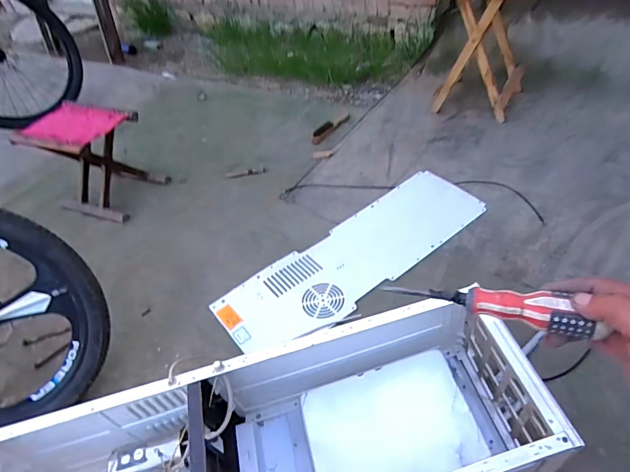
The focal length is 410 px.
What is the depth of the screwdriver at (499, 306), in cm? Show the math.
Opposite edges: (387, 285), (596, 341)
True size across the line of sight ≈ 18.9 cm
Size in the image = √((596 − 387)² + (341 − 285)²) = 216 px
Depth = focal length × true size / size in the image = 410 × 18.9 / 216 = 35.9 cm
